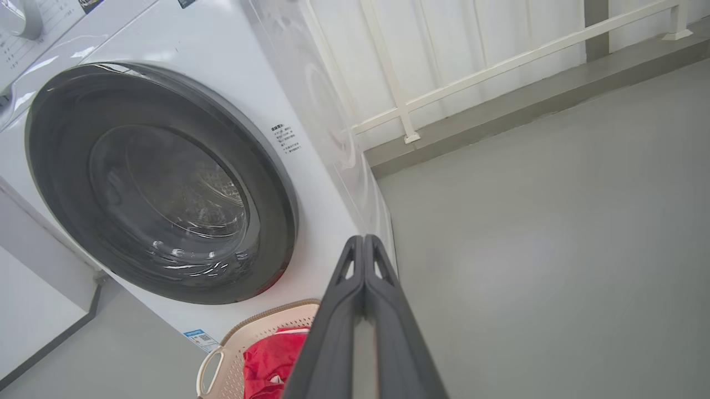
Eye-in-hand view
| the spot at pixel (x=98, y=123) depth from viewpoint | 41.3cm |
| viewer distance to the spot at pixel (x=430, y=87) | 120.0cm |
| the spot at pixel (x=392, y=97)/the spot at pixel (x=188, y=183) farther from lens | The spot at pixel (x=392, y=97) |
| farther one between the spot at pixel (x=204, y=220) and the spot at pixel (x=603, y=75) | The spot at pixel (x=603, y=75) |
| range the spot at pixel (x=204, y=220) to the spot at pixel (x=188, y=183) | 9.0cm |
| point-to-point distance the spot at pixel (x=392, y=97)–the spot at pixel (x=98, y=123) | 101.8cm |
